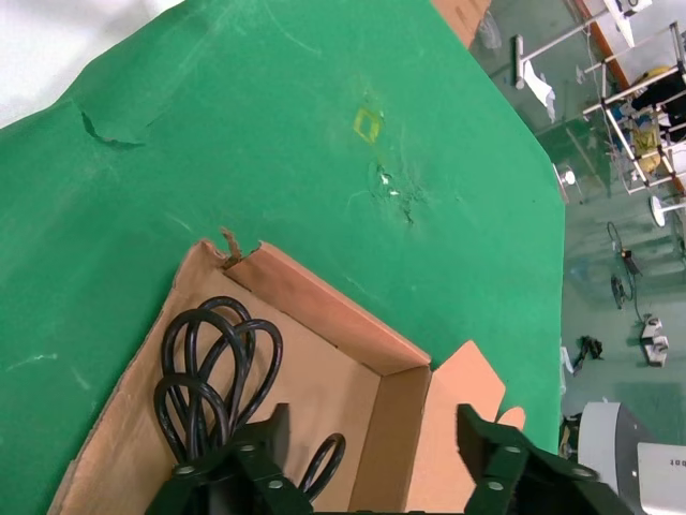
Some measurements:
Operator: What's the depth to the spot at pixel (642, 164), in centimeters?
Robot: 401.7 centimetres
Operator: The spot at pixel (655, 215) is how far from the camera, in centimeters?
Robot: 448.3 centimetres
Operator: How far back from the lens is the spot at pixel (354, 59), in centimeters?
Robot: 47.1 centimetres
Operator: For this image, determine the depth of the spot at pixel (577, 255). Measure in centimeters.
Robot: 294.6 centimetres
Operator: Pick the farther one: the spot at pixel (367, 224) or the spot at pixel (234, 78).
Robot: the spot at pixel (367, 224)
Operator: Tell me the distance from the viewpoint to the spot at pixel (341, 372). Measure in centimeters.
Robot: 35.2 centimetres
